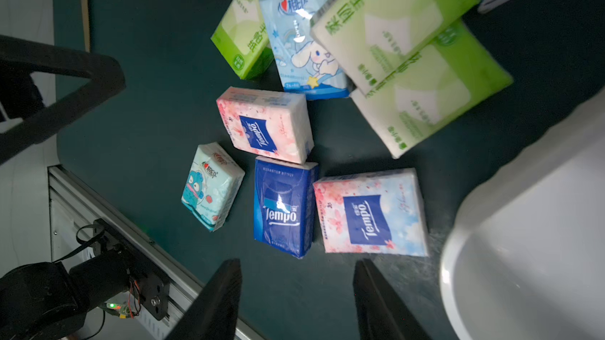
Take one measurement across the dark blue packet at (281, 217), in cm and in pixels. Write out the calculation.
Actual size: about 7.1 cm
Opposite edges: (279, 249), (287, 163)
Size in the image = sqrt((287 - 279)^2 + (249 - 163)^2) = 86 px
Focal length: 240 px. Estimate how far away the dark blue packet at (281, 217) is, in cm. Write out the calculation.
Distance = focal length * actual size / size in the image = 240 * 7.1 / 86 = 19.8 cm
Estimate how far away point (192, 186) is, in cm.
26.1
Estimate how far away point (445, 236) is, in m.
0.177
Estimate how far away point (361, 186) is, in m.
0.174
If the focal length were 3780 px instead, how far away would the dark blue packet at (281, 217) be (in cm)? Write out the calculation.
Distance = focal length * actual size / size in the image = 3780 * 7.1 / 86 = 312.1 cm
